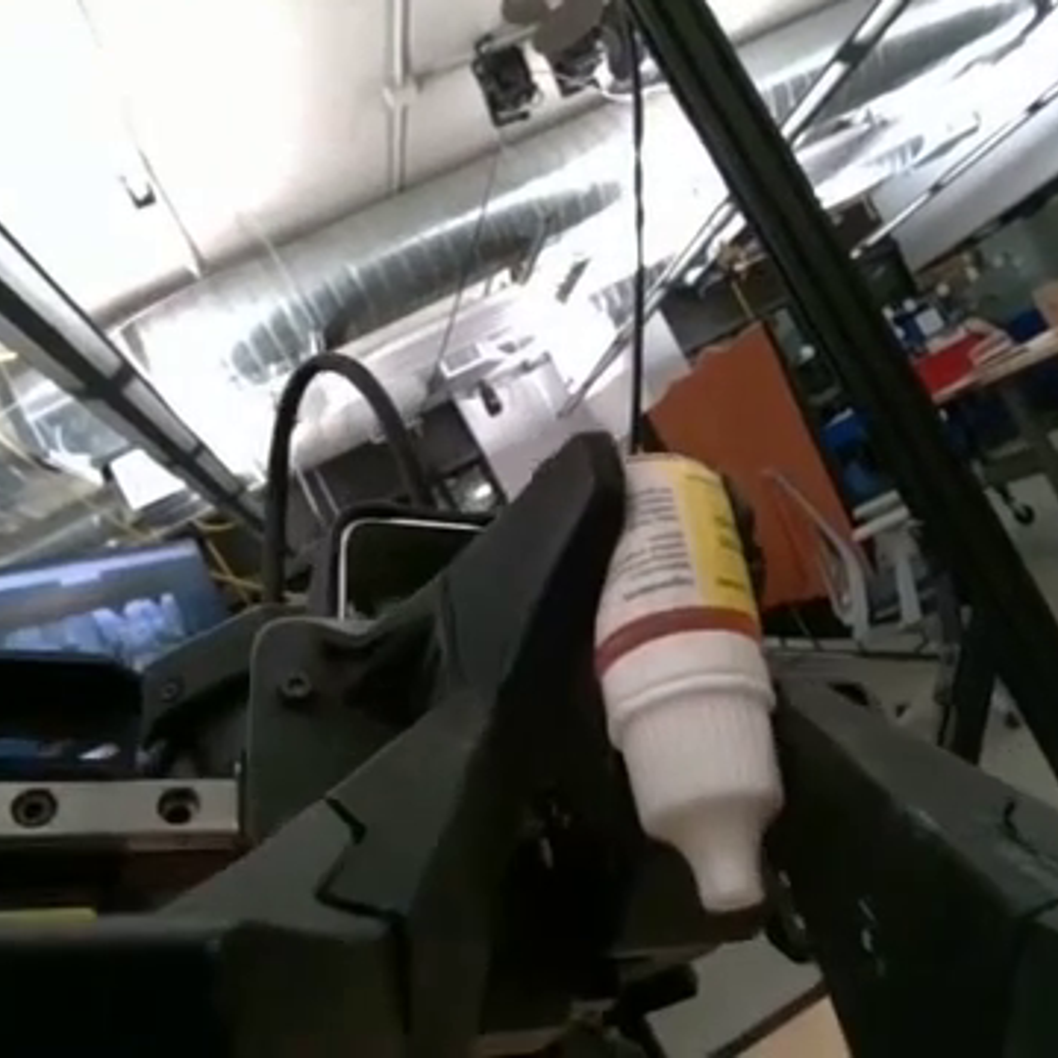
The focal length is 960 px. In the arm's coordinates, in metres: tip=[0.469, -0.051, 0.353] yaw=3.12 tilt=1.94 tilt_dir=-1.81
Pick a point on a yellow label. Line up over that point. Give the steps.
Yellow label: pixel (721, 553)
Spot straight below the gripper: (627, 705)
Gap right in the picture: about 0.016 m
Gap up in the picture: about -0.009 m (as if seen from straight overhead; perspective puts the point's pixel above the landing spot)
Picture right, in the arm's axes = (cos(yaw), sin(yaw)) = (cos(3.12), sin(3.12)) = (-1.000, 0.022)
Picture up, in the arm's axes = (-sin(yaw), cos(yaw)) = (-0.022, -1.000)
Move = gap right * picture right + gap up * picture up = 0.016 * (-1.000, 0.022) + (-0.009) * (-0.022, -1.000) = (-0.016, 0.009) m
New position = tip + move = (0.469, -0.051) + (-0.016, 0.009) = (0.453, -0.042) m
Distance to move = sqrt((-0.016)^2 + 0.009^2) = 0.018 m
Already lined up (within 0.02 m)? 0.018 < 0.02, so yes
